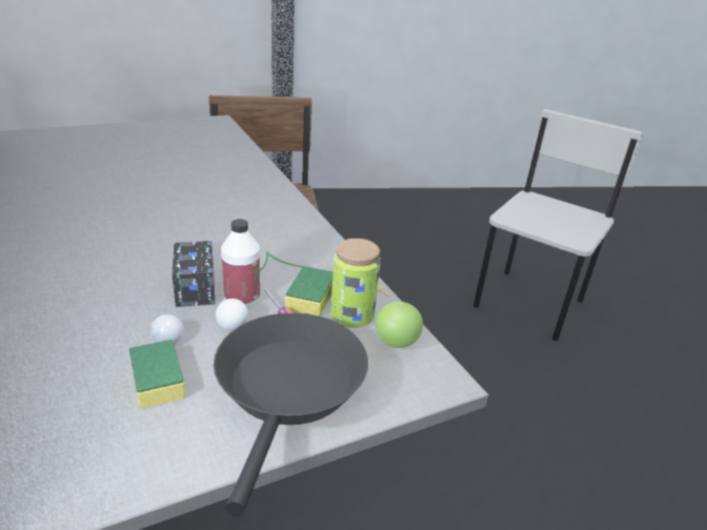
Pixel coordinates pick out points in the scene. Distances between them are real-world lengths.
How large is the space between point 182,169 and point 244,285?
2.279 feet

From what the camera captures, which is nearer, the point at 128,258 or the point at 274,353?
the point at 274,353

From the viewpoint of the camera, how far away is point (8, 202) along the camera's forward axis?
1.37 meters

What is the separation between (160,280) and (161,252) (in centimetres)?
10.7

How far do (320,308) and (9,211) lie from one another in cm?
80.4

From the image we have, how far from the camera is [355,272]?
979 millimetres

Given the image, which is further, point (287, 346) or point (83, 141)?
point (83, 141)

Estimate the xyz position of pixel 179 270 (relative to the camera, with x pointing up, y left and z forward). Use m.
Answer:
(-0.011, 0.313, 1.035)

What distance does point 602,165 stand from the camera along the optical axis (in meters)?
2.46

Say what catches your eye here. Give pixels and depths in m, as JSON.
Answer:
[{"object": "box", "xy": [193, 273], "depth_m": 1.033}, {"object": "sponge", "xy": [309, 291], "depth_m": 1.067}, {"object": "pan", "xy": [286, 379], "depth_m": 0.916}, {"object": "bottle", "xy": [241, 265], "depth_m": 1.018}]

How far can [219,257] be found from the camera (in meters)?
1.22

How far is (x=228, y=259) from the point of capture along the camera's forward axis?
101.5cm

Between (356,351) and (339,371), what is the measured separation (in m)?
0.04

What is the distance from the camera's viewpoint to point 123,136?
5.872 feet

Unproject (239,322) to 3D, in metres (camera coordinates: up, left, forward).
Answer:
(-0.099, 0.197, 0.991)

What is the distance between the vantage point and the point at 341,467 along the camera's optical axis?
1.85 m

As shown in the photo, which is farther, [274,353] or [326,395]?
[274,353]

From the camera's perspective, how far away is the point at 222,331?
1.01 m
